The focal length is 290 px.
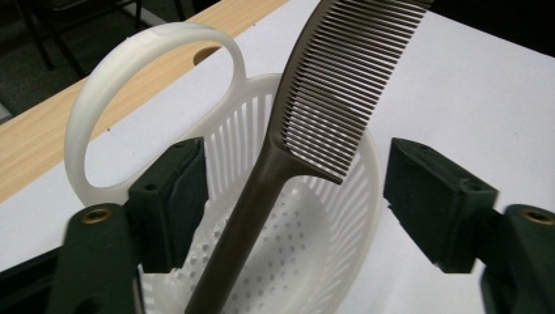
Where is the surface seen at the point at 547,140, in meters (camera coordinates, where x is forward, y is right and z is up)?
(0.272, 0.261, 0.016)

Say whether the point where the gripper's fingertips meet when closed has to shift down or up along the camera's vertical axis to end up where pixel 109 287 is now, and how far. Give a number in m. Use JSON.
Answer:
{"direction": "down", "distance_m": 0.021}

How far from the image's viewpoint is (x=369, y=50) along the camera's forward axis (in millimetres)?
100

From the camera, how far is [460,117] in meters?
0.28

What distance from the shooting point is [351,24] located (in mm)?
99

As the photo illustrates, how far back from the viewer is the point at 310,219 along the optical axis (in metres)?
0.21

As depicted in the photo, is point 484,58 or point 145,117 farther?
point 484,58

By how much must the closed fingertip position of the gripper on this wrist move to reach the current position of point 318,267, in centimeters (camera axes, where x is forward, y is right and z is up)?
(7.9, 1.8, -7.2)

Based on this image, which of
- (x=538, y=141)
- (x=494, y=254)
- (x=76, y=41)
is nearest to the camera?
(x=494, y=254)

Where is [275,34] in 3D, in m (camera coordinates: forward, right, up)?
(0.334, -0.003, 0.144)

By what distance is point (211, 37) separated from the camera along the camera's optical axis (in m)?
0.11

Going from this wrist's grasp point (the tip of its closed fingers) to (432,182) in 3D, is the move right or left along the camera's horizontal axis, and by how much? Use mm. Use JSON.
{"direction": "right", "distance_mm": 35}

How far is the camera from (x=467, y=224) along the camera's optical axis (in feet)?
0.24

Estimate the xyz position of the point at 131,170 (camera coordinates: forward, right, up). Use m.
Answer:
(0.225, -0.116, -0.011)

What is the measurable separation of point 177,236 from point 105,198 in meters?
0.03

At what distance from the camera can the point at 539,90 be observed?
1.030 ft

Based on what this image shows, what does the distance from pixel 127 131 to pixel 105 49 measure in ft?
4.31

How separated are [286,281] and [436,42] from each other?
34.0cm

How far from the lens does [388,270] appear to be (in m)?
0.19

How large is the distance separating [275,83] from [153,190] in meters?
0.10

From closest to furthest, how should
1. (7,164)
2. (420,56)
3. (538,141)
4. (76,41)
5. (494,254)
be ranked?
(494,254), (7,164), (538,141), (420,56), (76,41)

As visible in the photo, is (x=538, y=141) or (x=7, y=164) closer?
(x=7, y=164)

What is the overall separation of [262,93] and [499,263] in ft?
0.41

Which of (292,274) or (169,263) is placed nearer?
(169,263)

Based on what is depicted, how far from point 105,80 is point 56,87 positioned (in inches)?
54.17

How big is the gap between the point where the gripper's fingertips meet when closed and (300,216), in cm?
10.3

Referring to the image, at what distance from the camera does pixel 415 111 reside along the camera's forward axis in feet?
0.92
